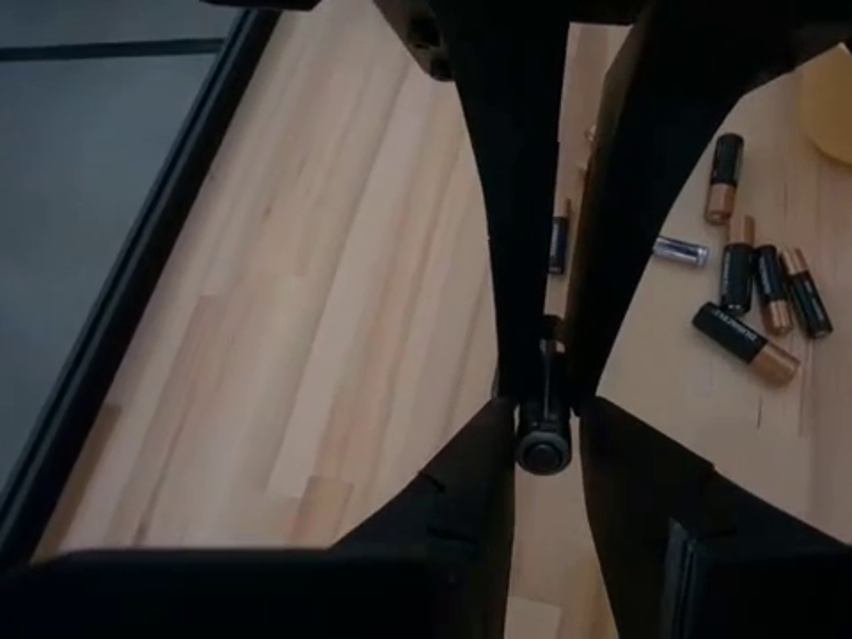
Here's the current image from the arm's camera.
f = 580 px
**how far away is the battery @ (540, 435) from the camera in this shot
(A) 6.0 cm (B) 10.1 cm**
B

